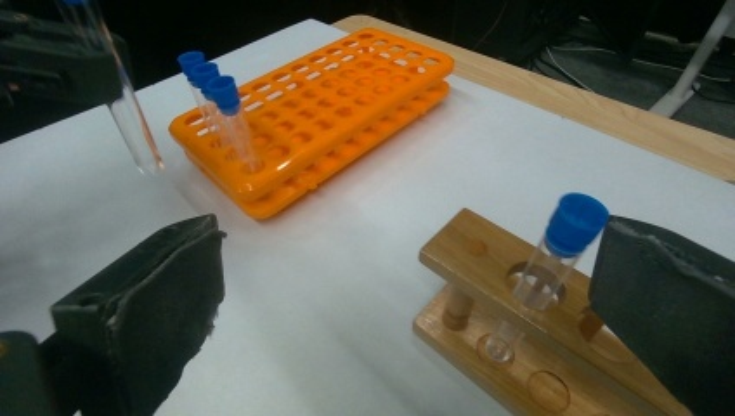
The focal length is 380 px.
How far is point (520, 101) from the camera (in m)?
0.386
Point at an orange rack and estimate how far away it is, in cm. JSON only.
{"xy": [333, 103], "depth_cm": 32.5}
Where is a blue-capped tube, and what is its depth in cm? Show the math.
Location: (233, 129)
Edges: (216, 77), (246, 169)
Span in pixels = sqrt((246 - 216)^2 + (169 - 77)^2) = 97 px
Actual span ≈ 6.5 cm
Depth = focal length * actual span / span in pixels = 380 * 6.5 / 97 = 25.5 cm
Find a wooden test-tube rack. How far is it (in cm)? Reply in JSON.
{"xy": [565, 377], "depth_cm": 19.1}
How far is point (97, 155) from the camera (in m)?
0.372
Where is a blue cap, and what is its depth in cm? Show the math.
Location: (578, 221)
Edges: (558, 256), (590, 198)
Span in pixels = sqrt((590 - 558)^2 + (256 - 198)^2) = 66 px
Actual span ≈ 2.2 cm
Depth = focal length * actual span / span in pixels = 380 * 2.2 / 66 = 12.7 cm
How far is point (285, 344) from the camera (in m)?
0.229
